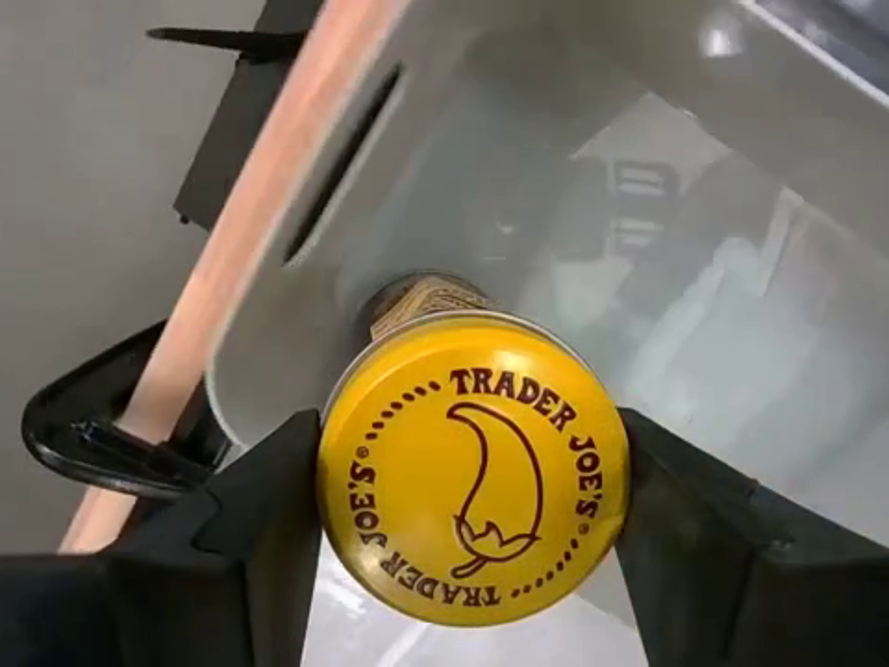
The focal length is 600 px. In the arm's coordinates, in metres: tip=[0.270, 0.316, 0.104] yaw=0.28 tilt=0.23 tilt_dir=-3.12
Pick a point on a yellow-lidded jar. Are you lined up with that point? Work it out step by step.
Yellow-lidded jar: at (475, 486)
Where the gripper would land: (461, 443)
Error right in the picture ≈ 0.006 m
Error up in the picture ≈ 0.007 m, ignoring height (the point only appears below the landing spot because of the viewpoint)
Picture right, in the arm's axes = (cos(yaw), sin(yaw)) = (cos(0.28), sin(0.28)) = (0.961, 0.276)
Picture up, in the arm's axes = (-sin(yaw), cos(yaw)) = (-0.276, 0.961)
Move = error right · picture right + error up · picture up = 0.006 · (0.961, 0.276) + 0.007 · (-0.276, 0.961) = (0.004, 0.008) m
New position = tip + move = (0.270, 0.316) + (0.004, 0.008) = (0.274, 0.324) m
Distance to move = √(0.004² + 0.008²) = 0.009 m
Lined up (within 0.02 m)? 0.009 < 0.02, so yes
